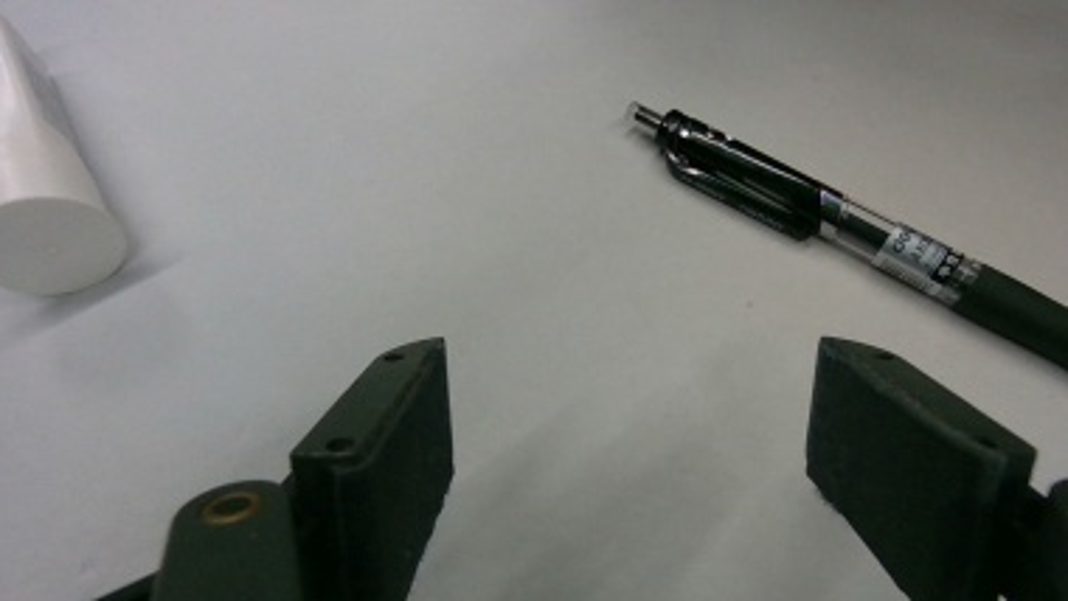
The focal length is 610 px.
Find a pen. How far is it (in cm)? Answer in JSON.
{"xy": [715, 164], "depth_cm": 16.0}
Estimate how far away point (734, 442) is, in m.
0.13
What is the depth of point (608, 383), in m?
0.14
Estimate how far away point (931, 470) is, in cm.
7.1
